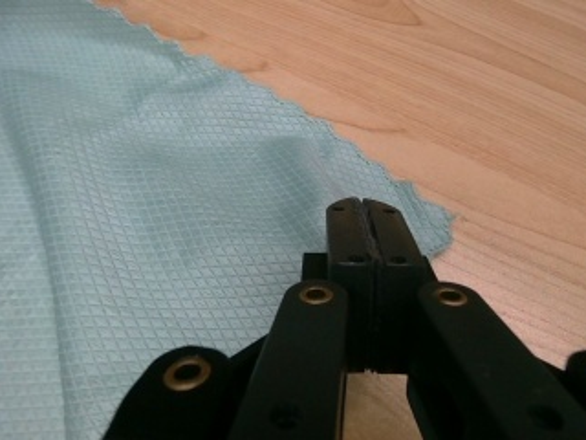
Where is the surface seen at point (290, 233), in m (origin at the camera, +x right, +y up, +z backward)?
(-0.001, -0.005, -0.140)

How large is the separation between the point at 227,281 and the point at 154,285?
0.024 meters

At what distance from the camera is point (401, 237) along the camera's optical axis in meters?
0.085

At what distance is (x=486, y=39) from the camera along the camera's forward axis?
0.586 feet

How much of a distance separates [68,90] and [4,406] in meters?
0.116

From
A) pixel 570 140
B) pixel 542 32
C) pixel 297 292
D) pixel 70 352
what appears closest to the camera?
pixel 297 292

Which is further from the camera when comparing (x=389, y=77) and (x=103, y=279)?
(x=389, y=77)

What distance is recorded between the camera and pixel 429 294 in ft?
0.232

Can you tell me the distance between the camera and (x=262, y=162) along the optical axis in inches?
6.03

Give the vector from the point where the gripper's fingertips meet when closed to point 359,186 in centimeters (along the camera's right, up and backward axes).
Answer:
(0.6, 1.9, -3.3)

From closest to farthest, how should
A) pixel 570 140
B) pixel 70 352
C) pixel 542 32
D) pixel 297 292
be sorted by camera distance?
pixel 297 292, pixel 70 352, pixel 570 140, pixel 542 32

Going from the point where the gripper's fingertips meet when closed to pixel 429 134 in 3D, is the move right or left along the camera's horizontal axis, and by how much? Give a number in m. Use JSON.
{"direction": "right", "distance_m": 0.037}

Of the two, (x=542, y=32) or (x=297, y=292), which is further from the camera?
(x=542, y=32)

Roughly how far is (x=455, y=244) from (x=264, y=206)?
70mm

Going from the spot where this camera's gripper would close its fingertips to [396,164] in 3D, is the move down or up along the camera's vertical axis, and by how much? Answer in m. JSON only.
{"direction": "up", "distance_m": 0.028}

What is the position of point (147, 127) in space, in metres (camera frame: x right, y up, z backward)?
(-0.057, 0.036, -0.161)

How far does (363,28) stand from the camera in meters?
0.182

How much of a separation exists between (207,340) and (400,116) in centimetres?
11.2

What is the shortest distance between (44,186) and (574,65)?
227mm

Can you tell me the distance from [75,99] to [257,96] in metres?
0.072

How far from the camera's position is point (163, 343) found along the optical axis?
0.415 ft

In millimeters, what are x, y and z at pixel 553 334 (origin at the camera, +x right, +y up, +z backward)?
(86, -38, -124)

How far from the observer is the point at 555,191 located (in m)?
0.145

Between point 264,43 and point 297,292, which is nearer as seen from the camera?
point 297,292

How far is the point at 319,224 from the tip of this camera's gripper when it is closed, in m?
0.024

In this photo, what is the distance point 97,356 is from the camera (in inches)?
4.94

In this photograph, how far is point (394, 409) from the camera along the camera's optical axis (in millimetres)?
117
